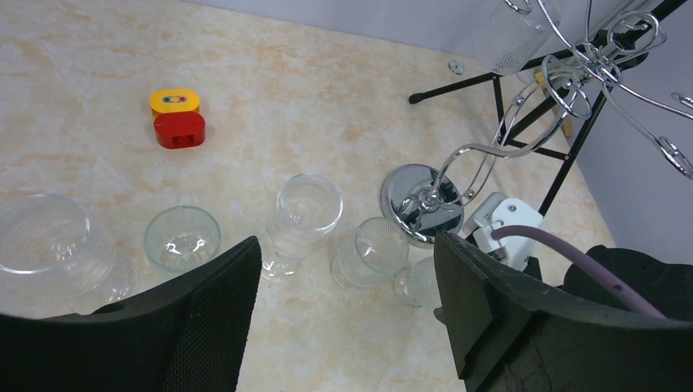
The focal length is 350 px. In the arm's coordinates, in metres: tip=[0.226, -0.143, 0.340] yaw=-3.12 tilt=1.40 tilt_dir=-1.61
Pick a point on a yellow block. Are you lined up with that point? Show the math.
Yellow block: at (179, 100)
Where the gripper would land if lowered vertically: (257, 340)
Offset right in the picture ≈ -0.152 m
Offset up in the picture ≈ 0.298 m
Picture right, in the arm's axes = (cos(yaw), sin(yaw)) = (cos(-3.12), sin(-3.12)) = (-1.000, -0.022)
Picture up, in the arm's axes = (-sin(yaw), cos(yaw)) = (0.022, -1.000)
Move = offset right * picture right + offset up * picture up = -0.152 * (-1.000, -0.022) + 0.298 * (0.022, -1.000) = (0.159, -0.295) m
Goal = tip + move = (0.226, -0.143) + (0.159, -0.295) = (0.385, -0.438) m
Distance to move = sqrt(0.159^2 + (-0.295)^2) = 0.335 m
Lined up (within 0.02 m)? 0.335 >= 0.02, so no
